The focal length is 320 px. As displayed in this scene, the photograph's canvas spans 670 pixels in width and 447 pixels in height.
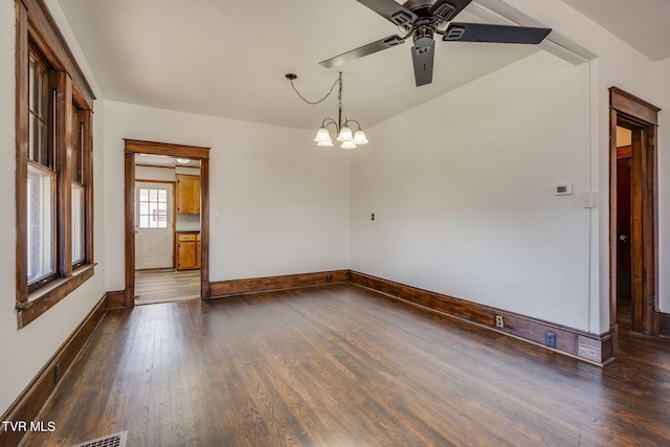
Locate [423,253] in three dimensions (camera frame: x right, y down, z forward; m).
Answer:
(1.22, 0.42, 4.45)

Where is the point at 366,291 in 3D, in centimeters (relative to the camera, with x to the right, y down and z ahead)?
(53, 112, 532)

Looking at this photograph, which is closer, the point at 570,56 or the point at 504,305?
the point at 570,56

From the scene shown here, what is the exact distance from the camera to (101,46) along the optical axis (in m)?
2.96

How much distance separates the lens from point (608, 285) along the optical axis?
2795 millimetres

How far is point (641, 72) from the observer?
127 inches

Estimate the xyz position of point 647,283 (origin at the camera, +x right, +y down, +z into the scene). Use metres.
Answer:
(3.23, 0.62, 3.34)

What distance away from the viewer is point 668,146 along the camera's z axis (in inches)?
131

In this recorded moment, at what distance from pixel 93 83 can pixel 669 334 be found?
21.9ft

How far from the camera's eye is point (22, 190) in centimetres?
179

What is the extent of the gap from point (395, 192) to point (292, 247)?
201 cm

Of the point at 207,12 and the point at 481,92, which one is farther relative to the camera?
the point at 481,92

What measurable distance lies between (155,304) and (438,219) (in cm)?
412

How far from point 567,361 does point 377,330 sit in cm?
170

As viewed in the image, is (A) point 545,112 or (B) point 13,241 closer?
(B) point 13,241

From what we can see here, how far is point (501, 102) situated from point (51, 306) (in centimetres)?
434

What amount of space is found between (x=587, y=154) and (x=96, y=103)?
17.2ft

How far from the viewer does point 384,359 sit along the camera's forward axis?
279 cm

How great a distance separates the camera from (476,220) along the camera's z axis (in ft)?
12.2

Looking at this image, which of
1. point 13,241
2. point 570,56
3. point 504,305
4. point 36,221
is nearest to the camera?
point 13,241

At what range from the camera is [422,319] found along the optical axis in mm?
3848

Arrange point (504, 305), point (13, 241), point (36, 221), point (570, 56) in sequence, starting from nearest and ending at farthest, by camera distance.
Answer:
point (13, 241) → point (36, 221) → point (570, 56) → point (504, 305)

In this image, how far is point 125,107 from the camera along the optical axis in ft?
14.7
